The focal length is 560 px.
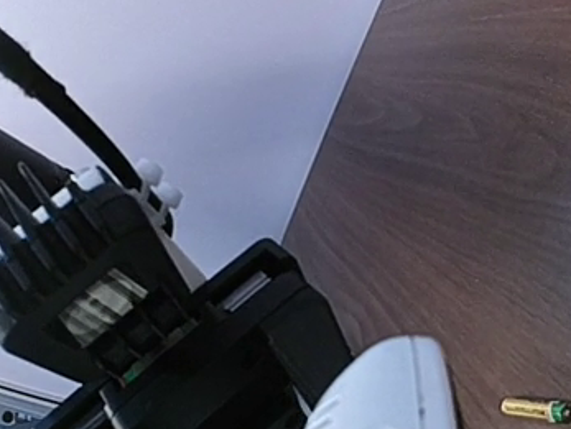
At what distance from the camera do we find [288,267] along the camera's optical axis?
0.169m

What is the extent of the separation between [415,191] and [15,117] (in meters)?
0.530

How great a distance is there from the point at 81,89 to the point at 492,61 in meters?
0.523

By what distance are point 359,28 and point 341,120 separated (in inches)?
6.03

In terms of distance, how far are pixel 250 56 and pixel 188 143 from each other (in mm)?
139

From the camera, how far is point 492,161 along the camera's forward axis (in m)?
0.346

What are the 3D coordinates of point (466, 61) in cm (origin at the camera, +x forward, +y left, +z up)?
(41.8, -14.1, 12.4)

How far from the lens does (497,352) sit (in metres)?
0.282

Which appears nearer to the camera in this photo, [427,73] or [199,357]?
[199,357]

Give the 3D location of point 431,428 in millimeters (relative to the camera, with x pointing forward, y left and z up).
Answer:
(53, -15, -22)

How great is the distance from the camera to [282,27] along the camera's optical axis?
70.7cm

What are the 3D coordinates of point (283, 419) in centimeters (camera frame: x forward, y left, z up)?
(18.2, 0.1, -7.0)

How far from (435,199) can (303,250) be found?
0.257 m

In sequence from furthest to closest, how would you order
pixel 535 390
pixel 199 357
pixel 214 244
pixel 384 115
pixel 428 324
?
pixel 214 244 → pixel 384 115 → pixel 428 324 → pixel 535 390 → pixel 199 357

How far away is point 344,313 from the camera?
483 millimetres

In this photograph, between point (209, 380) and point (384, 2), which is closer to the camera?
point (209, 380)

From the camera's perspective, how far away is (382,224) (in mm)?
468

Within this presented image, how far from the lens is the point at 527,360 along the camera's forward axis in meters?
0.258

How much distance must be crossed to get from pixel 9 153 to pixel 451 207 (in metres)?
0.289

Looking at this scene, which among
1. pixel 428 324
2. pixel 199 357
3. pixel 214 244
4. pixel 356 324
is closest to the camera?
pixel 199 357

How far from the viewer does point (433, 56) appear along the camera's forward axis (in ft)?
1.567

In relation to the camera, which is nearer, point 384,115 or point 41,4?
point 384,115

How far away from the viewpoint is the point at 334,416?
0.057 metres
